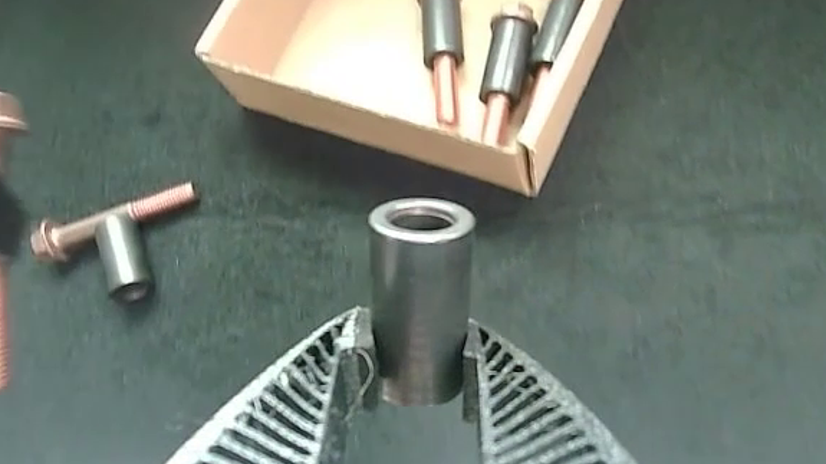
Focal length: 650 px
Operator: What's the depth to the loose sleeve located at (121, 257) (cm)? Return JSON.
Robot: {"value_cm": 28.3}
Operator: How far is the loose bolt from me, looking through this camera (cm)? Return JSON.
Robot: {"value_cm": 29.6}
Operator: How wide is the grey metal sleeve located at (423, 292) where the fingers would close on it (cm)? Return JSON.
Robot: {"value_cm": 1.8}
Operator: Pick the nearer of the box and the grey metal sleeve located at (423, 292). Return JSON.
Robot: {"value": "grey metal sleeve"}
